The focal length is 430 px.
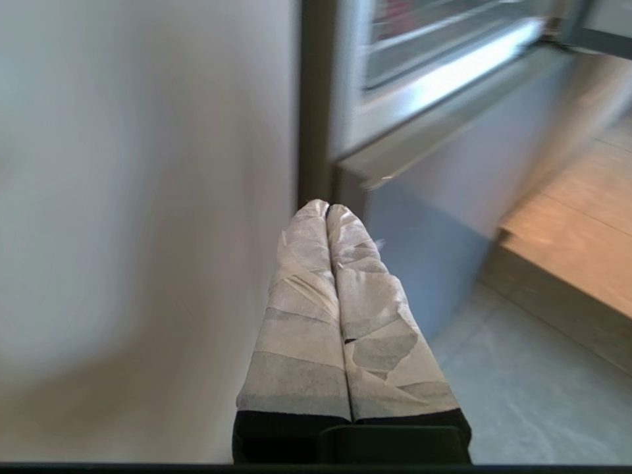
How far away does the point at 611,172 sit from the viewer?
1805 millimetres

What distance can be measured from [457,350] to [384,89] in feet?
3.025

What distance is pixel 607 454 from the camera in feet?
3.441

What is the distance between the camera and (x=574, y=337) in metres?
1.264

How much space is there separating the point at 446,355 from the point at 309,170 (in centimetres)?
89.8

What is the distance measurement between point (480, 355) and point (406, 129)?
2.894ft

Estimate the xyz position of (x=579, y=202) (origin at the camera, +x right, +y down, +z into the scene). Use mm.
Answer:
(991, -130, 1672)

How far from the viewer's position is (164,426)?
52.0 centimetres

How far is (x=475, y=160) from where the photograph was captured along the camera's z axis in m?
0.664

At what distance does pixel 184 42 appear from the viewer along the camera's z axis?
28.1 centimetres

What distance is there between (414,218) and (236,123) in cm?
32.8

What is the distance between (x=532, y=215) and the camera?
161.1 centimetres

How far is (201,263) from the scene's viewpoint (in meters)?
0.414

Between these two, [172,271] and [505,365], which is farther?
[505,365]

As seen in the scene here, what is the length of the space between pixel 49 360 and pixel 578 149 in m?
2.055

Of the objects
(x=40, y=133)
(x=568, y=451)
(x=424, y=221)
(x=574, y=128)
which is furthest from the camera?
(x=574, y=128)

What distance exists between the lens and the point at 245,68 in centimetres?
33.5

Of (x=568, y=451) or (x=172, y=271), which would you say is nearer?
(x=172, y=271)

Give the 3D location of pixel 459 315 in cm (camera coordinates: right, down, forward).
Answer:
(42.5, 23.4, 130.1)

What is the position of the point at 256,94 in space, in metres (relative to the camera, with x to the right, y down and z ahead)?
(-0.051, -0.120, 0.360)

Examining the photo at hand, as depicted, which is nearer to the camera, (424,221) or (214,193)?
(214,193)

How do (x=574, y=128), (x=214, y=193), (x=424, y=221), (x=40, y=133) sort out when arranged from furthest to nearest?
(x=574, y=128) > (x=424, y=221) > (x=214, y=193) > (x=40, y=133)

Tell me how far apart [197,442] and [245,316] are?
0.236 metres
